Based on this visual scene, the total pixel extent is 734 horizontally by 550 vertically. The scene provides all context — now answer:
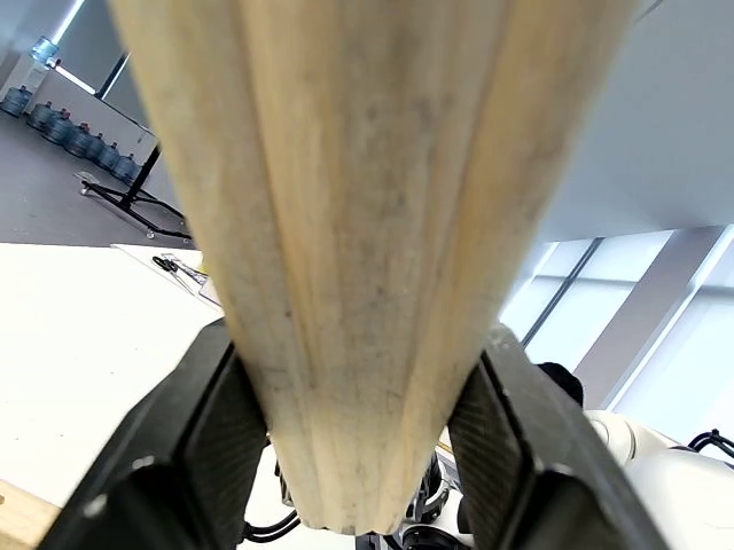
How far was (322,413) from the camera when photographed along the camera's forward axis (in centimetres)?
7.2

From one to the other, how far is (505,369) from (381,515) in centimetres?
7.2

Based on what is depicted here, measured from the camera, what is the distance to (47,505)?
10.34 inches

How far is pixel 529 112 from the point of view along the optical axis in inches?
1.40

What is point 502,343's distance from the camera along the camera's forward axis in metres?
0.068

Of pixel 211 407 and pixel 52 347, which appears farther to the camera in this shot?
pixel 52 347

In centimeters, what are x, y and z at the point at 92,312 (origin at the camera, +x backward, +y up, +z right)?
(-55.1, -3.1, -43.5)

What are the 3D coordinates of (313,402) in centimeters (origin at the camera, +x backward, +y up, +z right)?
(-6.9, -2.2, -1.1)

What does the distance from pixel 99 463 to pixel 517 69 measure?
73mm

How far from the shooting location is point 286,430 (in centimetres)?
7.8

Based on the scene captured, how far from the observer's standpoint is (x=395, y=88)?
0.111 feet

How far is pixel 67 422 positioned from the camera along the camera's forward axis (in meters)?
0.356

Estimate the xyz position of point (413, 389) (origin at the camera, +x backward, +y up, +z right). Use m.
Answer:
(-0.065, -0.018, 0.009)

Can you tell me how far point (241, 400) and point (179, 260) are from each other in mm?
1122

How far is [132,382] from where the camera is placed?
0.469 m

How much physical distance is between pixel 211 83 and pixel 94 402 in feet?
1.626

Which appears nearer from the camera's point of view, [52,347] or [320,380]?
[320,380]

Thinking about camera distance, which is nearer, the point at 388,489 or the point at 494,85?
the point at 494,85

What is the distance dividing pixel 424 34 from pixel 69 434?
468 mm

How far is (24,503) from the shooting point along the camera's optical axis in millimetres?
255

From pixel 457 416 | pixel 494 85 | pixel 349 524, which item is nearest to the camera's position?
pixel 494 85

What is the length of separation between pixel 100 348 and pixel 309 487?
1.746ft

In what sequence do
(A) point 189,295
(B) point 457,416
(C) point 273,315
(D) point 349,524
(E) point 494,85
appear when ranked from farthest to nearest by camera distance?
(A) point 189,295
(D) point 349,524
(B) point 457,416
(C) point 273,315
(E) point 494,85
